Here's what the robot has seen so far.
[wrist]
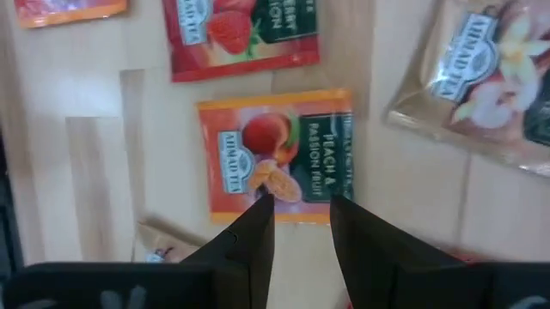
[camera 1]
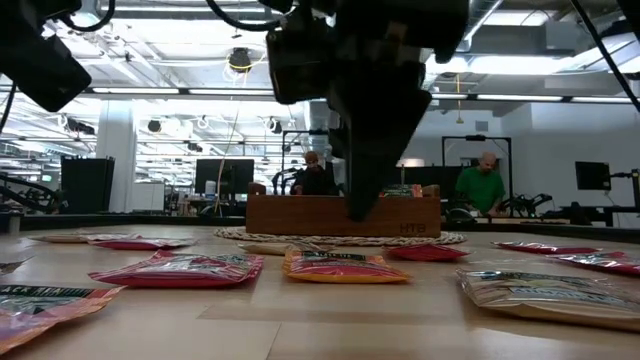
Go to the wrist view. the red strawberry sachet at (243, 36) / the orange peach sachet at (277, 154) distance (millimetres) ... 58
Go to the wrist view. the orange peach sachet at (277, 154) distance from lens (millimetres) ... 137
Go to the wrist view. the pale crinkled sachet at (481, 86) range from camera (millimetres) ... 109
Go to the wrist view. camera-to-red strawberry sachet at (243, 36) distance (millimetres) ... 131
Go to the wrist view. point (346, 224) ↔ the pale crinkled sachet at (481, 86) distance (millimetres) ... 80
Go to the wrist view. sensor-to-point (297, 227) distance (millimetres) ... 144
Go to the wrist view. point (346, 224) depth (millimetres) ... 86
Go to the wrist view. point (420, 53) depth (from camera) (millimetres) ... 116
